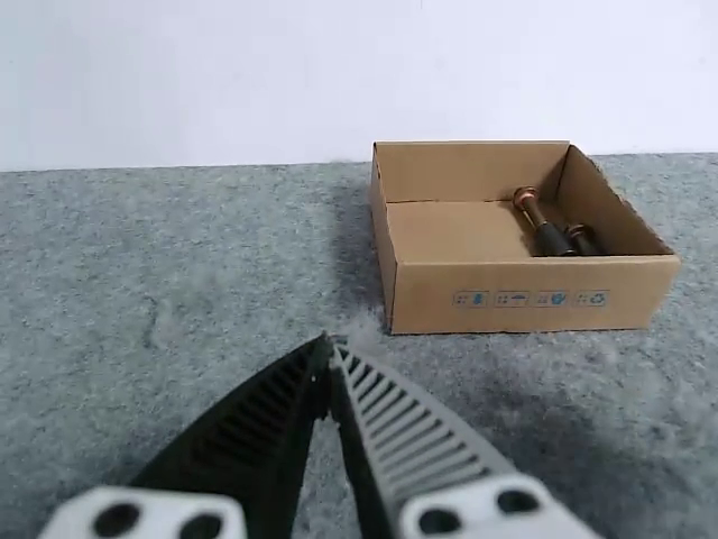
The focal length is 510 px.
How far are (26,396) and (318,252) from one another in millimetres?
188

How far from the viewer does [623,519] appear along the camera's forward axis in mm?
207

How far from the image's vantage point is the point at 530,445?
23.5 centimetres

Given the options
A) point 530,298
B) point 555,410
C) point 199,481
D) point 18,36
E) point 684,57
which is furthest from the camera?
point 684,57

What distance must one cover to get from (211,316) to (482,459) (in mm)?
244

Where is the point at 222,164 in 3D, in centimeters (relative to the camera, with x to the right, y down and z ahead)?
(-12.4, -9.6, 46.1)

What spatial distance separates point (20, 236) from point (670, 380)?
0.429m

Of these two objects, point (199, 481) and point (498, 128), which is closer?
point (199, 481)

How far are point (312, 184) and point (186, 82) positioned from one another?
13.1 centimetres

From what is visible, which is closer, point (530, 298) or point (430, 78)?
point (530, 298)

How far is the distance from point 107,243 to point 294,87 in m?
0.195

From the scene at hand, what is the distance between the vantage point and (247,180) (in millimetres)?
438

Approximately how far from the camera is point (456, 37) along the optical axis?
414 millimetres

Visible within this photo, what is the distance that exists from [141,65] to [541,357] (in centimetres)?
37.0

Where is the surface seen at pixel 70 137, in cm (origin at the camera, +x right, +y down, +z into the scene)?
(-24.9, -11.4, 43.8)

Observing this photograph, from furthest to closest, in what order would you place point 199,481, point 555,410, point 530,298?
point 530,298 > point 555,410 > point 199,481

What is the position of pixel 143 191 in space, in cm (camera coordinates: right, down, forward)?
(-17.9, -6.5, 42.0)

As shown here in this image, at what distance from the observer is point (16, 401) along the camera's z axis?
25.3 centimetres

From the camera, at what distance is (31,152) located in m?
0.442

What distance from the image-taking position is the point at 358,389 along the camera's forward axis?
0.109 metres

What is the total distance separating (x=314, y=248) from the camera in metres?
0.360

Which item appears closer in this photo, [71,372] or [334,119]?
[71,372]

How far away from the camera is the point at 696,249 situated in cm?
36.2
